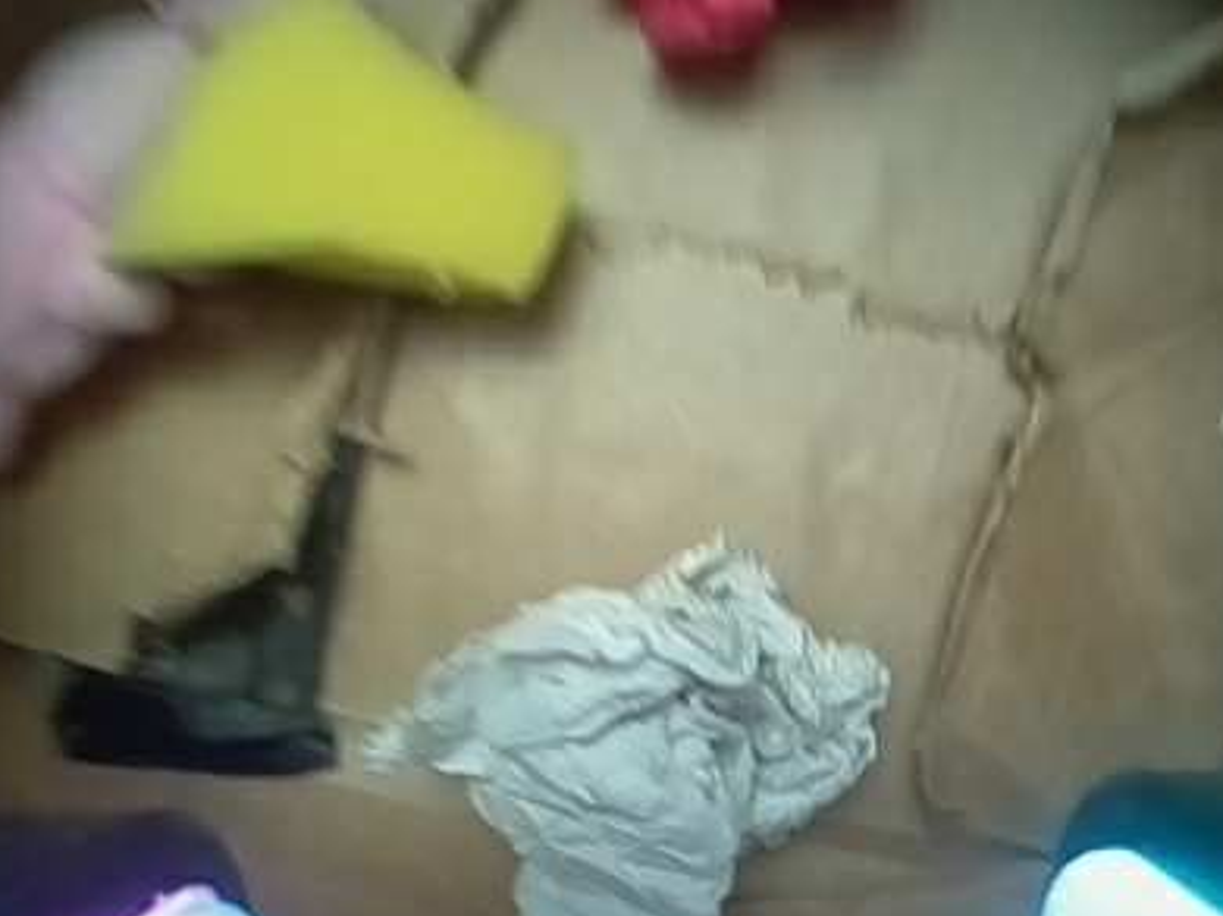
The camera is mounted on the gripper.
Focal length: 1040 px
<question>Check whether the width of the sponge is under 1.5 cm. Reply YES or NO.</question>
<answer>NO</answer>
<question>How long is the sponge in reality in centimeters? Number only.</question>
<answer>5.4</answer>
